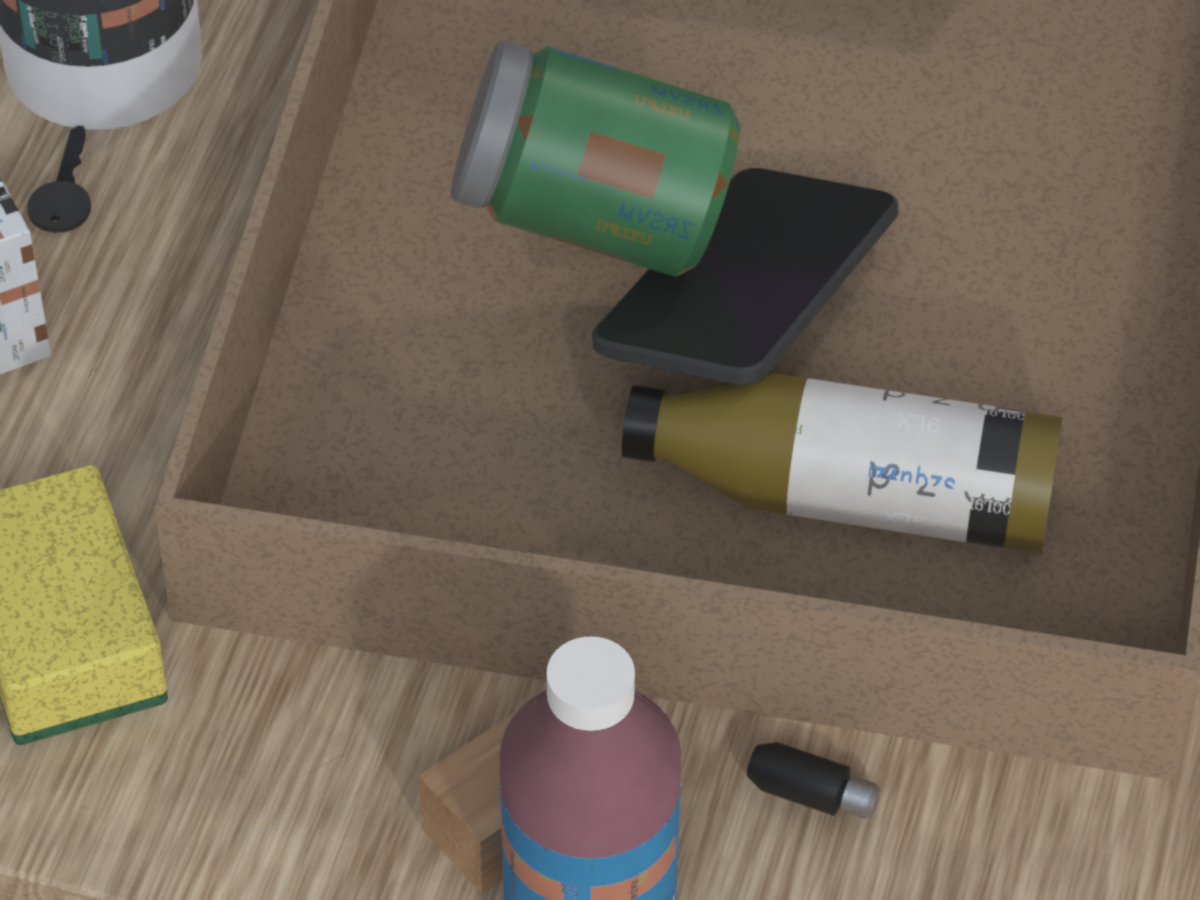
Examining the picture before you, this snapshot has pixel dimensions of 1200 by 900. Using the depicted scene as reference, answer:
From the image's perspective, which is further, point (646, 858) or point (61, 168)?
point (61, 168)

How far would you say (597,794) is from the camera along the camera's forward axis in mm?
1349

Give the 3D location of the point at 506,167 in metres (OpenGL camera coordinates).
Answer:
(-0.037, 0.113, -1.562)

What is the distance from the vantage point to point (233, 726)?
152.1cm

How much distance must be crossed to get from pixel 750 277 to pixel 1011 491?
153mm

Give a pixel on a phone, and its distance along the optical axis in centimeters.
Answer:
(749, 278), 160.7 centimeters

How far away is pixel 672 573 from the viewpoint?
5.129 feet

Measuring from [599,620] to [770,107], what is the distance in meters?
0.320

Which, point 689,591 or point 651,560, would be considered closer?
point 689,591

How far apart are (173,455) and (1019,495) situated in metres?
0.331

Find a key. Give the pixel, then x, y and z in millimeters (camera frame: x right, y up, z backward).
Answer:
[62, 193], at (-232, 111, -1686)

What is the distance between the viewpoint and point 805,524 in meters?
1.579

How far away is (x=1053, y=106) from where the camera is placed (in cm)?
172.0

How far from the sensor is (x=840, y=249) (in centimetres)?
162.3

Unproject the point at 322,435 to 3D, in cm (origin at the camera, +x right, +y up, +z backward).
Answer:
(-11.4, 0.6, -160.6)

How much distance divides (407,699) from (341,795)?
0.166 ft

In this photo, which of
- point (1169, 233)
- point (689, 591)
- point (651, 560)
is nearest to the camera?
point (689, 591)

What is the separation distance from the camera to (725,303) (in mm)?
1591

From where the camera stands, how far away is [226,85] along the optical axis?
1.730 m
